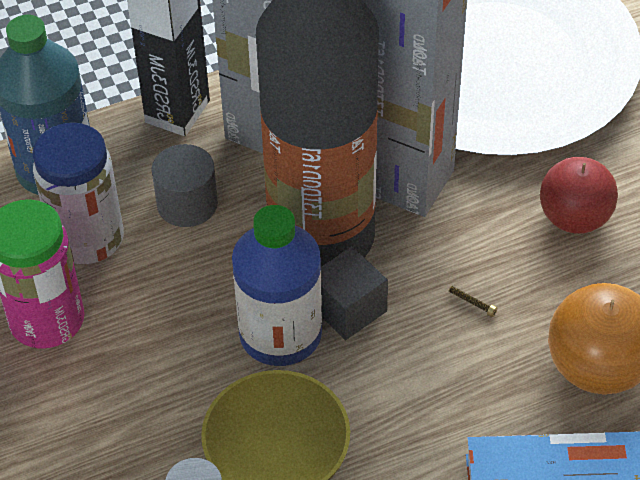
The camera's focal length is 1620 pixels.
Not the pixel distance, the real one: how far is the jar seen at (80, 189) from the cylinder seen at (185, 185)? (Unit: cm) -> 10
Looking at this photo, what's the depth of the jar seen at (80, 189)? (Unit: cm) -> 124
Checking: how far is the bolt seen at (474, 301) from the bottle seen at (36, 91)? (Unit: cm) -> 38
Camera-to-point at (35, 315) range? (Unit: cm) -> 123
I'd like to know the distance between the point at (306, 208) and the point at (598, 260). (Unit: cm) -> 25
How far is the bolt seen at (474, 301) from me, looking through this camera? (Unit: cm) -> 128
